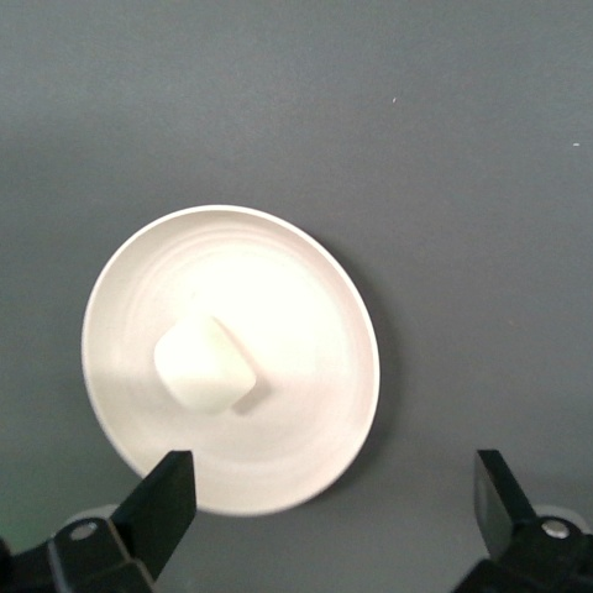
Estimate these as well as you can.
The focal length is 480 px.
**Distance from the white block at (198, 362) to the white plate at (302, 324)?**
Around 6.7 cm.

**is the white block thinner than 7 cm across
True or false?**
true

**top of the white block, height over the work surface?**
It reaches 4.1 cm.

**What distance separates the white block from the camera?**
That's 28.6 cm.

